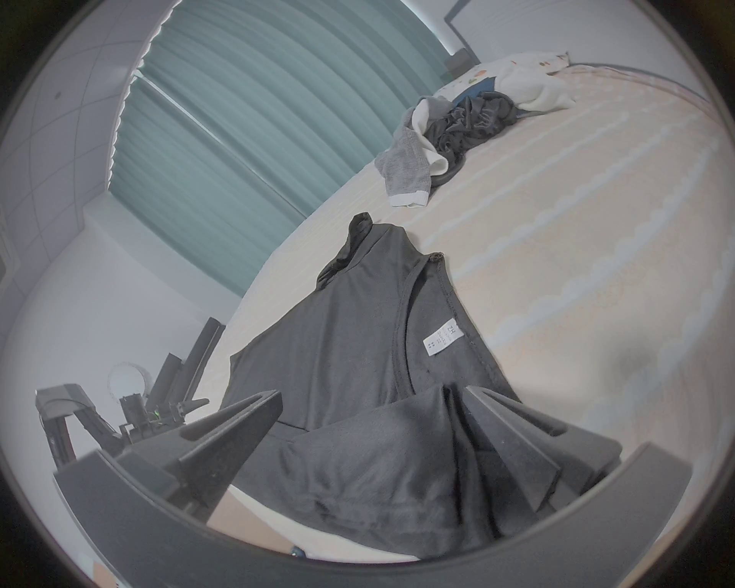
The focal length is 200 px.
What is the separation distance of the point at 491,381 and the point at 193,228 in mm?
2655

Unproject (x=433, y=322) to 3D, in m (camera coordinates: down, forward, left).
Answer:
(0.024, 0.168, -0.058)

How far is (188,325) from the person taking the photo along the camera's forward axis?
6.032ft

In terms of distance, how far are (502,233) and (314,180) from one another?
1.655 meters

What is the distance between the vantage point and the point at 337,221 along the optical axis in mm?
615

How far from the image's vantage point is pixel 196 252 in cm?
190.4

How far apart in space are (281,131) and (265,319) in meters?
1.477

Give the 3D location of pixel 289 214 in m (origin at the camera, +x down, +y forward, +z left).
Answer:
(-0.728, 1.678, 0.714)

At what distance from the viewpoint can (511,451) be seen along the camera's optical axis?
5.0 cm

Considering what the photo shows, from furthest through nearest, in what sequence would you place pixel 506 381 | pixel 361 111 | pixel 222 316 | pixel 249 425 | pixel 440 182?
pixel 222 316, pixel 361 111, pixel 440 182, pixel 506 381, pixel 249 425

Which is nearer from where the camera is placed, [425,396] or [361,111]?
[425,396]

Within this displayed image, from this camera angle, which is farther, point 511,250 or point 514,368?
point 511,250

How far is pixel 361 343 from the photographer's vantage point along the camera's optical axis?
213 mm

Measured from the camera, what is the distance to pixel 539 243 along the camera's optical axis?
5.32 inches

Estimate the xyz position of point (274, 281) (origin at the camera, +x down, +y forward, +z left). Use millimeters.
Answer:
(-50, 745, 367)

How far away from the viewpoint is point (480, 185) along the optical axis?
235 mm

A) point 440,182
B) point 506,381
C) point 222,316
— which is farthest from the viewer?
point 222,316

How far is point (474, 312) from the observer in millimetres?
149

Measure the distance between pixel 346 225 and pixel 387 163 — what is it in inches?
8.36

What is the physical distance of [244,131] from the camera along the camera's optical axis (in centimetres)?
111.3

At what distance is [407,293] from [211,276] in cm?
289.5

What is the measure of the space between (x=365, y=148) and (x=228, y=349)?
154.2cm

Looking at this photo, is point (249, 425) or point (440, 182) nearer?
point (249, 425)
